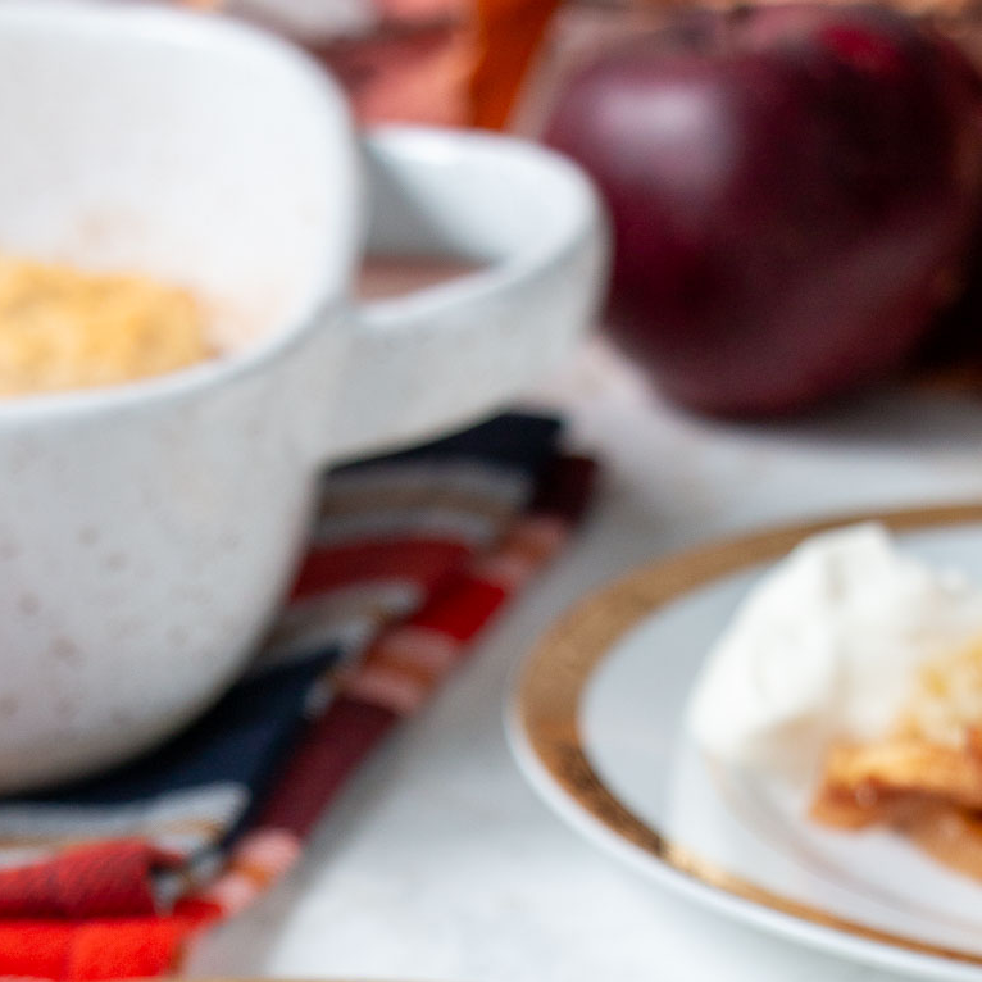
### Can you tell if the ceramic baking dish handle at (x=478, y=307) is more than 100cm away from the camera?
No.

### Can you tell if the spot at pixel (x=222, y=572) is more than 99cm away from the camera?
No.

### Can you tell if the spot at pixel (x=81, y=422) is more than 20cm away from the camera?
Yes.

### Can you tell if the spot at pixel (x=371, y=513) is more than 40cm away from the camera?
Yes.

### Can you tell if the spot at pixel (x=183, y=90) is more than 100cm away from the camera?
No.

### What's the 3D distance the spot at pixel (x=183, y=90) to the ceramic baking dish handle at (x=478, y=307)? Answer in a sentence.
The vector from the spot at pixel (x=183, y=90) to the ceramic baking dish handle at (x=478, y=307) has a length of 0.140m.

